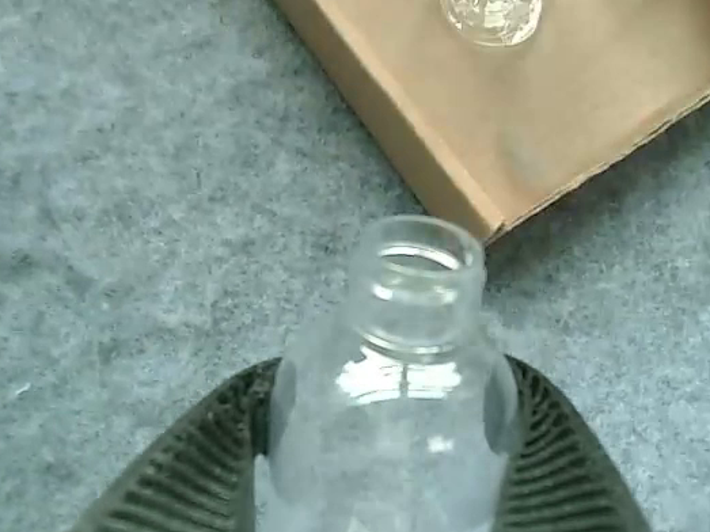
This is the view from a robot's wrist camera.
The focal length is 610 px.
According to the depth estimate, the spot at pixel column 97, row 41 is 8.4 inches from the camera.
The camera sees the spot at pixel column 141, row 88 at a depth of 8.3 inches.
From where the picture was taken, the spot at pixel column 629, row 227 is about 8.4 inches away.
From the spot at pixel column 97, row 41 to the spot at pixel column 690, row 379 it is 9.2 inches.
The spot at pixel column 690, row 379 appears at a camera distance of 8.1 inches.
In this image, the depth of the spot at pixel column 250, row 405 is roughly 4.3 inches.
